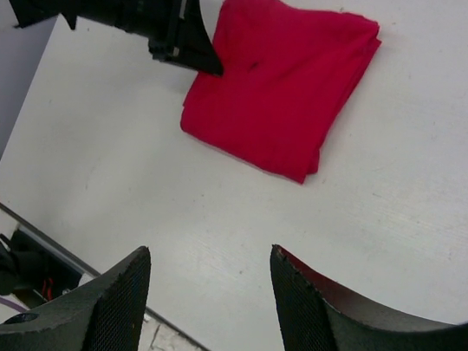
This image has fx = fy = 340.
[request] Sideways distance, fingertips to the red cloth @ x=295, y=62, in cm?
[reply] Right: 10.4 cm
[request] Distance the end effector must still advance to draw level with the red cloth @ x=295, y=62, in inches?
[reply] About 13.1 in
